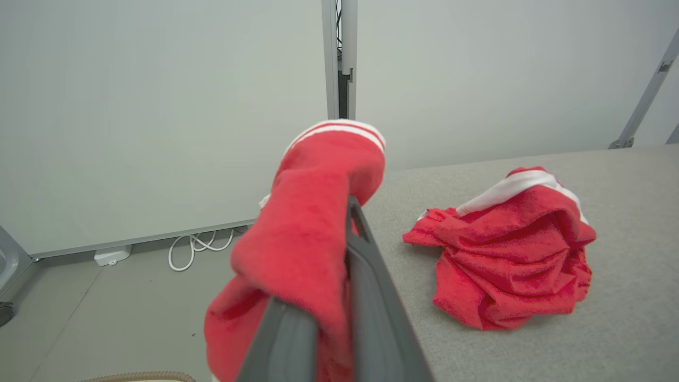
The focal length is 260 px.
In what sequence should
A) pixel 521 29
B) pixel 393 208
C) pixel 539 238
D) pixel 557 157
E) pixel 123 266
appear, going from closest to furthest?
1. pixel 539 238
2. pixel 393 208
3. pixel 557 157
4. pixel 521 29
5. pixel 123 266

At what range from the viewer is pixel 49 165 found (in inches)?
23.52

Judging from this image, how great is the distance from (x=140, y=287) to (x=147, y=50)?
2.044ft

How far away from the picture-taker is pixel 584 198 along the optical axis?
1.269ft

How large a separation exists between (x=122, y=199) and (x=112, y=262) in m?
0.255

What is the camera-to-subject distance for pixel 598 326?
0.231 m

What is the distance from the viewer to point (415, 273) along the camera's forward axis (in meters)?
0.299

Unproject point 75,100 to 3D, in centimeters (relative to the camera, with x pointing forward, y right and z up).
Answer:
(53.8, -57.2, 19.3)

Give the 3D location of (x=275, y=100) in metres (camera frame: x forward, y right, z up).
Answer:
(0.633, -0.151, 0.217)

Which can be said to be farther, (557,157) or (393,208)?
(557,157)

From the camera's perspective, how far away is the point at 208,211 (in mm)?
768

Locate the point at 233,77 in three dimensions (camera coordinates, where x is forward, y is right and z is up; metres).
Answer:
(0.586, -0.236, 0.252)

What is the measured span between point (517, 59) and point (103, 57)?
999mm

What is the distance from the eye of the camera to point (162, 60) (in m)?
0.538

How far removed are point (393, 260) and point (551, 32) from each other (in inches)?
31.46

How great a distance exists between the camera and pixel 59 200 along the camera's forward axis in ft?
2.136

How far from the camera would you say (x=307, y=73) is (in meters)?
0.616

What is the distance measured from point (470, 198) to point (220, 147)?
1.930ft

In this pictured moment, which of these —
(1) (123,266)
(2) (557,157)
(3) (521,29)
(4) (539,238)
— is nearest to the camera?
(4) (539,238)

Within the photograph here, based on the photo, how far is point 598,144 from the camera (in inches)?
37.29

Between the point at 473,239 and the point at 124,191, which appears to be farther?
the point at 124,191

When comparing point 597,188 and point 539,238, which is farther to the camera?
point 597,188

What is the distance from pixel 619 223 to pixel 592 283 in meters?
0.145
